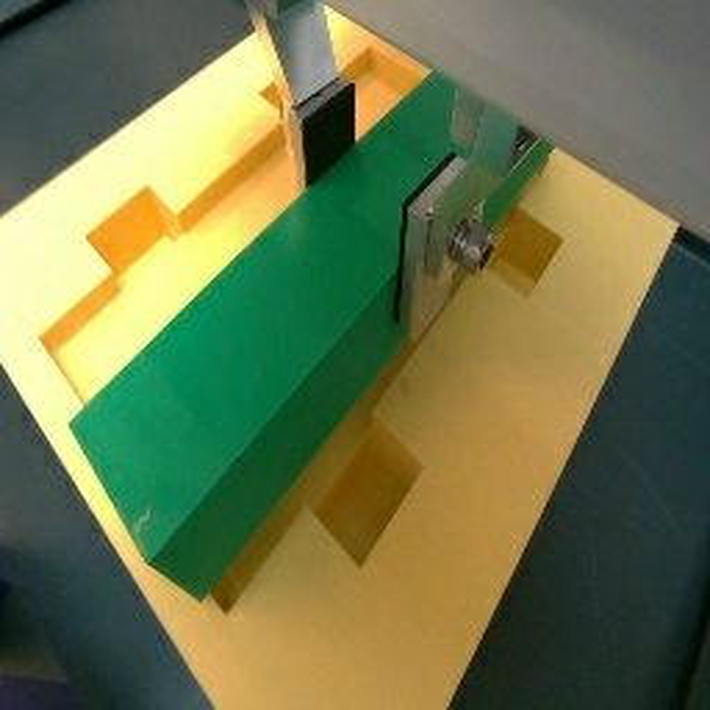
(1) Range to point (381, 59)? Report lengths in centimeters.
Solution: 24.9 centimeters or so.
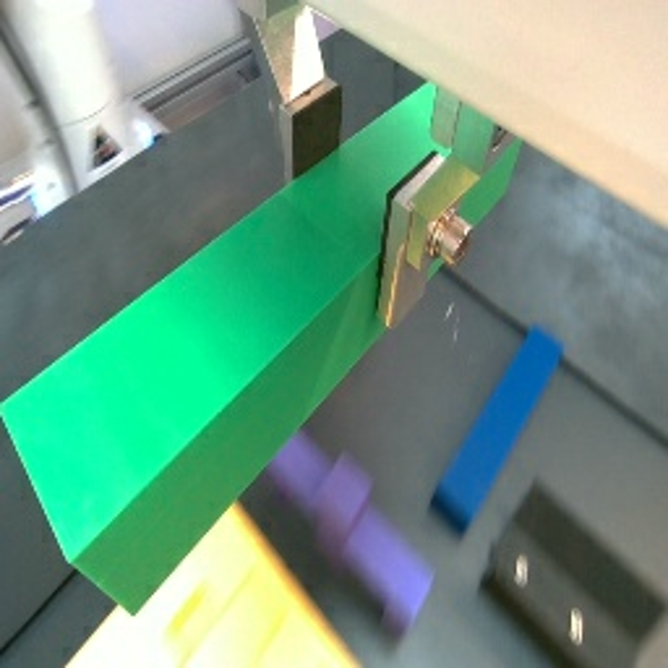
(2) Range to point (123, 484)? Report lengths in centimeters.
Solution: 8.4 centimeters or so.
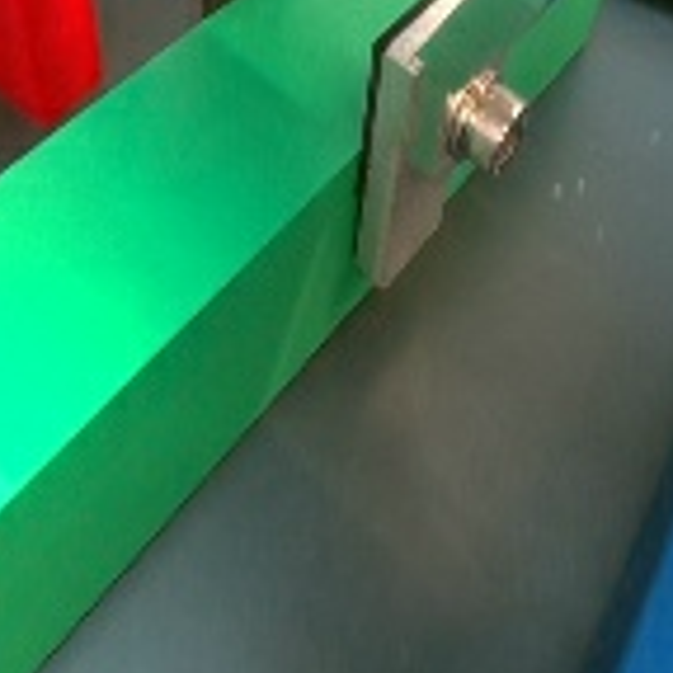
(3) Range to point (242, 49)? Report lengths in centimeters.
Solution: 14.7 centimeters or so.
